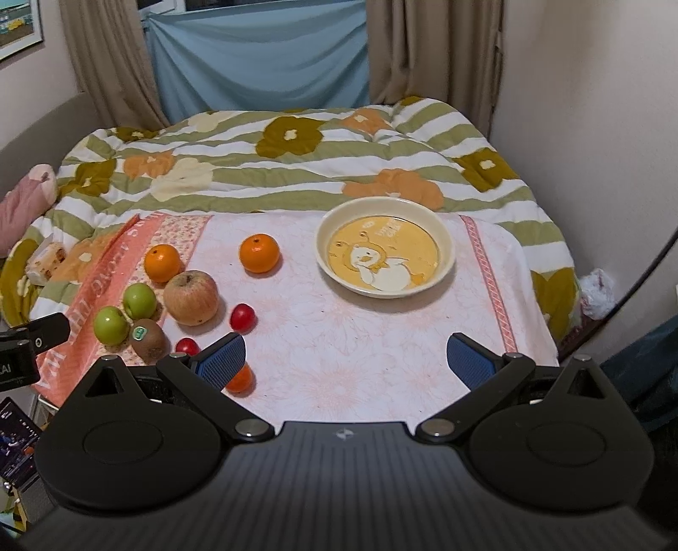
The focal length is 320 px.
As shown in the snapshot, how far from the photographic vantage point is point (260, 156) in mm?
1035

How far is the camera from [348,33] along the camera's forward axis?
1.251m

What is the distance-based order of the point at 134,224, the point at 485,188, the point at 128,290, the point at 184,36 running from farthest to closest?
the point at 184,36, the point at 485,188, the point at 134,224, the point at 128,290

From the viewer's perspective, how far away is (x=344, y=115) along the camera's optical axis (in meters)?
1.296

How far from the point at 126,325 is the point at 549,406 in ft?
1.496

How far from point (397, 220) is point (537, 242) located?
441 mm

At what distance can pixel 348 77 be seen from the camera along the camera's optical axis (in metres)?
1.431

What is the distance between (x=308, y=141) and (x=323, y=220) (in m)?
0.656

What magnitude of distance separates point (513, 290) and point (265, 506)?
0.447 meters

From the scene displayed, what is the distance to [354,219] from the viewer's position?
504 millimetres

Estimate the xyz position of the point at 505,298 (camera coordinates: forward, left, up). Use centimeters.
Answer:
(40.1, -22.7, -5.0)

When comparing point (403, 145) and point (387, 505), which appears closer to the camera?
point (387, 505)

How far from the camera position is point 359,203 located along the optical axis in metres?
0.501

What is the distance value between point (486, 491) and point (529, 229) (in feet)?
2.694

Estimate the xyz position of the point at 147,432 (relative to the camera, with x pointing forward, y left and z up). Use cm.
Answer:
(4.7, 3.9, -3.4)

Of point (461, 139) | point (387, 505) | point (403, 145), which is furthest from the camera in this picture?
point (461, 139)

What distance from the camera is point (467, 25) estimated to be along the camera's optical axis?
41.18 inches

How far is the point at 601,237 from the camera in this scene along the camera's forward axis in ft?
2.467

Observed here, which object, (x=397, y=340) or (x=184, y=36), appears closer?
(x=397, y=340)

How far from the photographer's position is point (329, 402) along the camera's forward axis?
31.4 centimetres

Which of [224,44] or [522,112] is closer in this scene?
[522,112]

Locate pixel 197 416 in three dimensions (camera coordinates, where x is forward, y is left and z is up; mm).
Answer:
(56, 31, -33)

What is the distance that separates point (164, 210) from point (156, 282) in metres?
0.585
